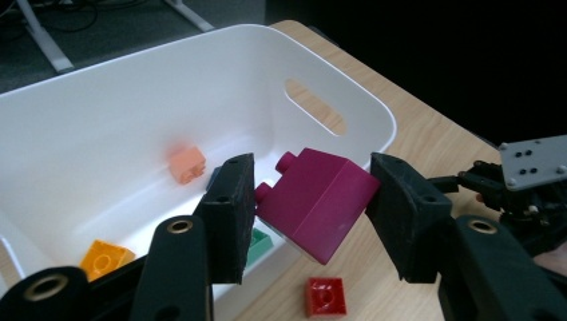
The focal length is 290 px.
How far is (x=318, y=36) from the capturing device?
0.574 meters

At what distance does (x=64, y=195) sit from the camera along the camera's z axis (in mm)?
245

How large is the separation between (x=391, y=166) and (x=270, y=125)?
270 mm

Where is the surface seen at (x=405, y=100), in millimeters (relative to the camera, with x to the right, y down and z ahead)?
(206, -101, 488)

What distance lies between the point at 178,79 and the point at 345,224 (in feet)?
0.735

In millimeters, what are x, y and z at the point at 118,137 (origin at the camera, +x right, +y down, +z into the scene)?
(-145, -21, 252)

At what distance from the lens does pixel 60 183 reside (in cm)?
23.6

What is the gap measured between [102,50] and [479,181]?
172.2 centimetres

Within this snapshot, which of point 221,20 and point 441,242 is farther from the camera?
point 221,20

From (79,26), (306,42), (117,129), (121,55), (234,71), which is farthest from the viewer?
(79,26)

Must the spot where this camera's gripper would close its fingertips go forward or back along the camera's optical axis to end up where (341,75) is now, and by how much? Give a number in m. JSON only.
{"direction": "forward", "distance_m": 0.132}

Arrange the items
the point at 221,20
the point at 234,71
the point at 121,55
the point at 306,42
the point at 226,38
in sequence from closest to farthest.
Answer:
1. the point at 226,38
2. the point at 234,71
3. the point at 306,42
4. the point at 121,55
5. the point at 221,20

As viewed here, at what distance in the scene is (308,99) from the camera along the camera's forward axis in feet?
1.481

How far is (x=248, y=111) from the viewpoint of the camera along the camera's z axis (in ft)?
1.126

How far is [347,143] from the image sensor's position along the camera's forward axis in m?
0.277

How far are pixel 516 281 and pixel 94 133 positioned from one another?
0.271m

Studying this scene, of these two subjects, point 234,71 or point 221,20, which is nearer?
point 234,71

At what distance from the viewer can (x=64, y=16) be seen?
1.593m

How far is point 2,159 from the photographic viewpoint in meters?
0.191

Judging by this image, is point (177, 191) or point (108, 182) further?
point (177, 191)

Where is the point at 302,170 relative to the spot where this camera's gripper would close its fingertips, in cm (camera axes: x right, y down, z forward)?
(-0.3, -0.4, -1.2)

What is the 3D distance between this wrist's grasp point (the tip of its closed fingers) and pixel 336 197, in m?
0.024

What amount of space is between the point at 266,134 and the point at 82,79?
20.2 cm

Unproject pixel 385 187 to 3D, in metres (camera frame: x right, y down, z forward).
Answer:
(0.031, 0.008, 0.089)

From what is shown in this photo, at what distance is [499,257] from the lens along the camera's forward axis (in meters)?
0.057

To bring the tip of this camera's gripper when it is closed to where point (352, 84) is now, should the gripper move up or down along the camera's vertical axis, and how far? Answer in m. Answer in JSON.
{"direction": "up", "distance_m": 0.071}

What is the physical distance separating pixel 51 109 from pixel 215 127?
158 mm
